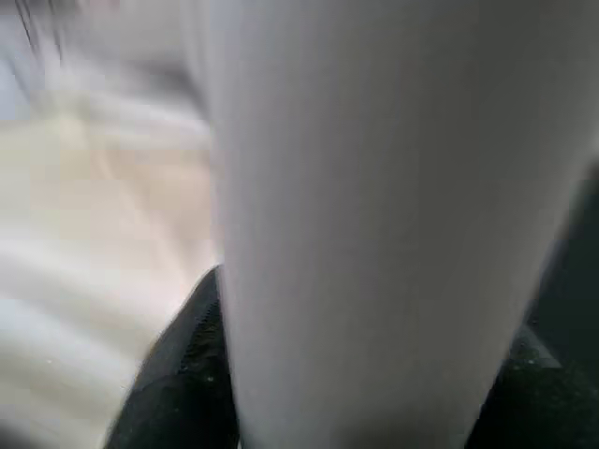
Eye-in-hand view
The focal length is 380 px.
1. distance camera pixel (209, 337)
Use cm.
6.2 centimetres
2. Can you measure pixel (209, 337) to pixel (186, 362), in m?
0.005 metres
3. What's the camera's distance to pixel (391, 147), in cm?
4.2 centimetres
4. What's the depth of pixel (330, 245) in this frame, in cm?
4.7 centimetres
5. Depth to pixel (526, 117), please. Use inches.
1.7 inches
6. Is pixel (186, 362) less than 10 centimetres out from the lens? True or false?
true
